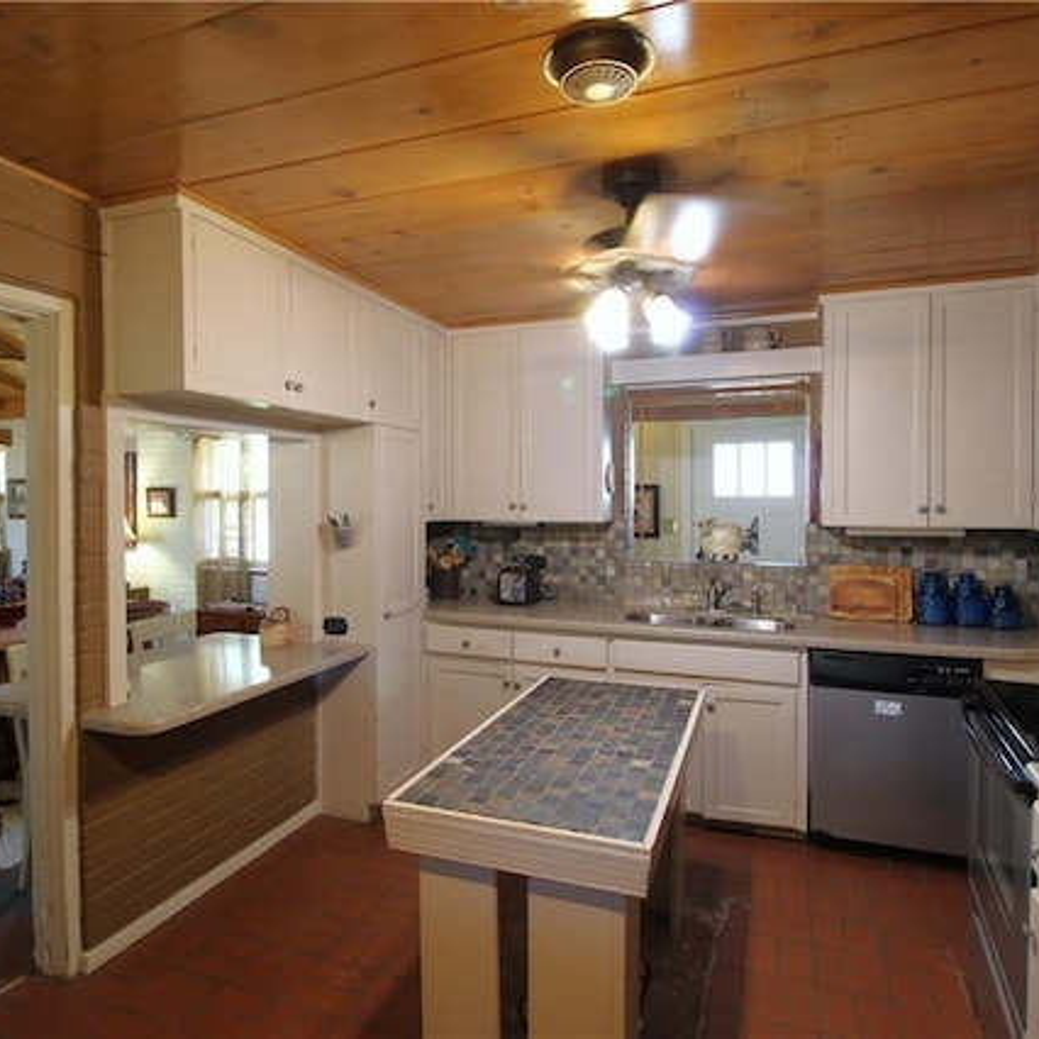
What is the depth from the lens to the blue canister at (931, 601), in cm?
321.9
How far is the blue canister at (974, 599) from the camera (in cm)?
316.4
